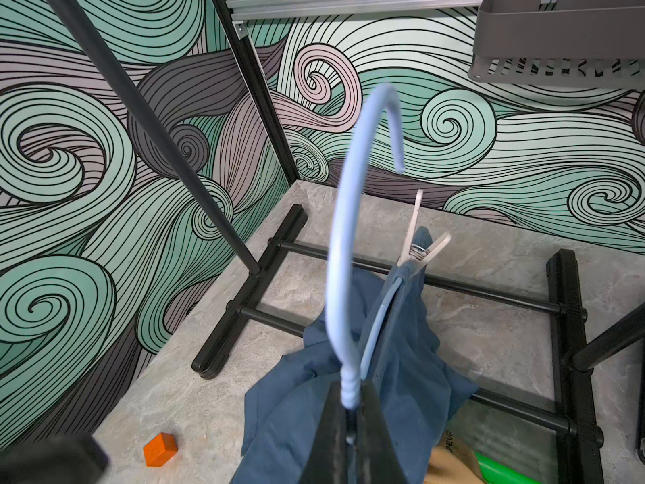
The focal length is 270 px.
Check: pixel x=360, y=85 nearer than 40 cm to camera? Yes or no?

No

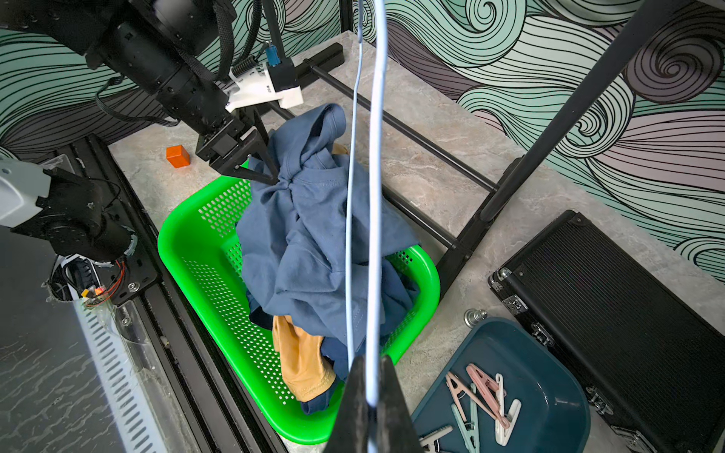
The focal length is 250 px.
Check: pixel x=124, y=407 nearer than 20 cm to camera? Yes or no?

No

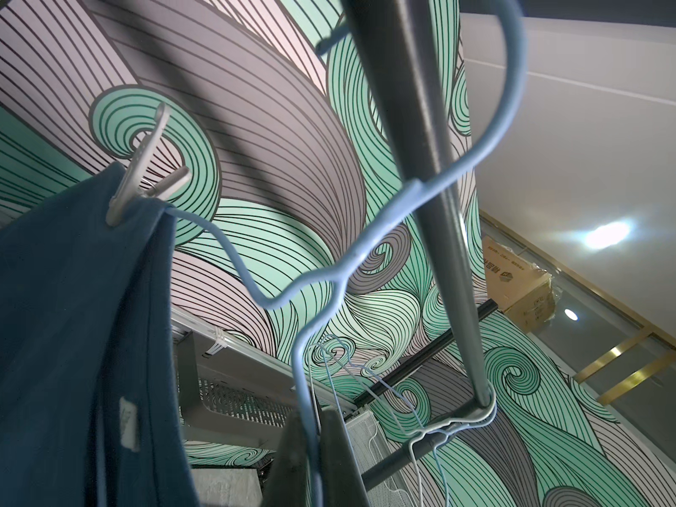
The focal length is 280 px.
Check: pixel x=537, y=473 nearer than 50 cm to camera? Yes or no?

No

